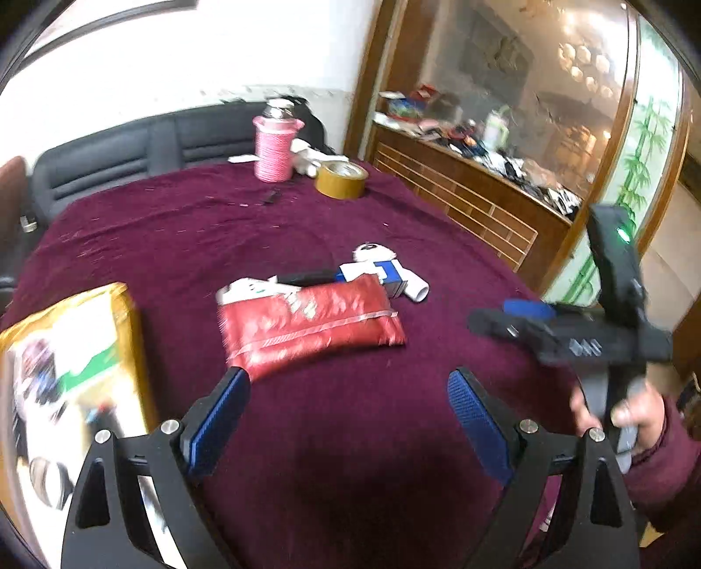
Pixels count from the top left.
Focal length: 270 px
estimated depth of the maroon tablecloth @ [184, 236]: 348 millimeters.
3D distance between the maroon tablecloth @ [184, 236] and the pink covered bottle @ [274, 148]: 275 millimeters.
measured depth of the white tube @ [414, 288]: 324 millimeters.
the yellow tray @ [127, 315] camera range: 186 millimeters.
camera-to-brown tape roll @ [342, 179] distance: 509 millimeters.
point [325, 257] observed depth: 376 millimeters.
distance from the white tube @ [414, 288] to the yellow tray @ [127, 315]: 318 millimeters.
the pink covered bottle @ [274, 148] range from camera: 488 millimeters.
